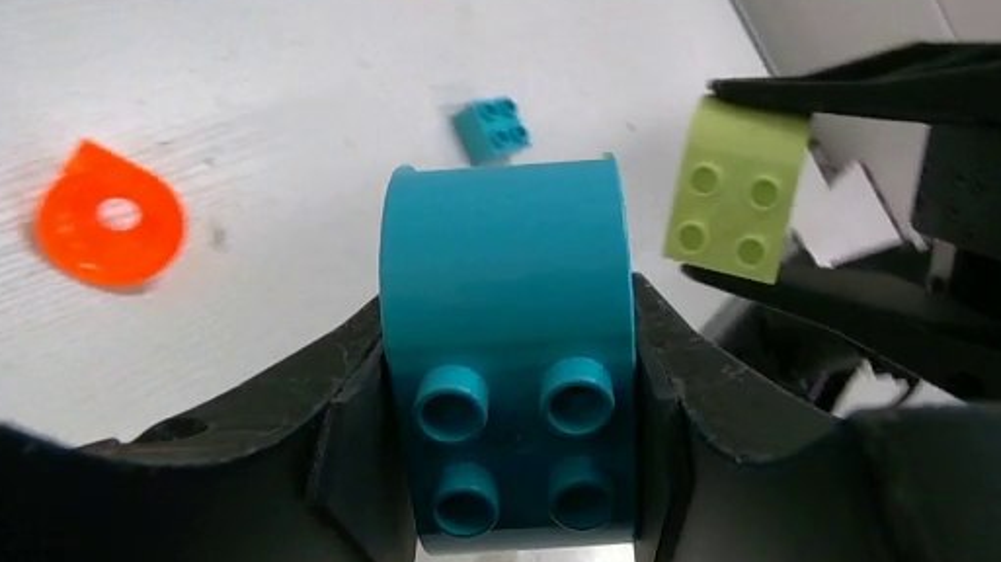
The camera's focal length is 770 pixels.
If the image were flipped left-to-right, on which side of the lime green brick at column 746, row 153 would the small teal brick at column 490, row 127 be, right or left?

right

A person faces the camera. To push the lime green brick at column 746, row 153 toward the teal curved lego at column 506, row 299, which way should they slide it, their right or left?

right

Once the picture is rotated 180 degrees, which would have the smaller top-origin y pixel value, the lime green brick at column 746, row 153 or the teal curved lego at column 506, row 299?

the teal curved lego

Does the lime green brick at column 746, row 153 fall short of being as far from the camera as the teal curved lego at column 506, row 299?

no

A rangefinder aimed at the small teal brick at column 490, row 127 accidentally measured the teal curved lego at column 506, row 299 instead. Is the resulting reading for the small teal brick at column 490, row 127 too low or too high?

too low

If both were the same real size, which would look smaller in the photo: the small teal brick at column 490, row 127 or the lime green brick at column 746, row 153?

the small teal brick

